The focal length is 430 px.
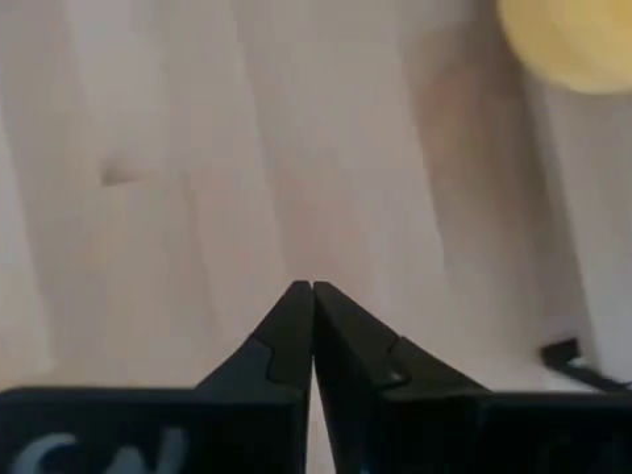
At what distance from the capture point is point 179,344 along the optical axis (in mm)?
220

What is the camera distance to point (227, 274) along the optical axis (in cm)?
22.5

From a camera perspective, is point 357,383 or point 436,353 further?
point 436,353

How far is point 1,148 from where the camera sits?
8.39 inches

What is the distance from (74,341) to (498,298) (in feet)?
0.740

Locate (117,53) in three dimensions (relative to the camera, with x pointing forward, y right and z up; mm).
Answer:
(225, -107, 99)

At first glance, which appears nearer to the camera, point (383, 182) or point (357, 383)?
point (357, 383)

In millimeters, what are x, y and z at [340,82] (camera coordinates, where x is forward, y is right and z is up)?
(240, 13, 85)

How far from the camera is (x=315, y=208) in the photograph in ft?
0.768

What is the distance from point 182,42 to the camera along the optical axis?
0.753 ft

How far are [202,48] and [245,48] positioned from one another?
0.077ft

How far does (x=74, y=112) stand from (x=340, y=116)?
0.468 feet

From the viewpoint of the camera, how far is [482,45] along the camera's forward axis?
9.94 inches

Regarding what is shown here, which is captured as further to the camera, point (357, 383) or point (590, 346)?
point (590, 346)

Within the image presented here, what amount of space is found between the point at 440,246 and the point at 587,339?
94mm

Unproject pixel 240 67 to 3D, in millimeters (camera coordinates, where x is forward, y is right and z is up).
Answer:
(233, -41, 92)

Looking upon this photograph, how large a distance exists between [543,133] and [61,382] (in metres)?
0.291

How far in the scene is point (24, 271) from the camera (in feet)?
0.692

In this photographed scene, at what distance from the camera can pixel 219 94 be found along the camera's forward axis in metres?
0.231

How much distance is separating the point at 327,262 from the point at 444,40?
141 millimetres

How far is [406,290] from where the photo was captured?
23.8 cm
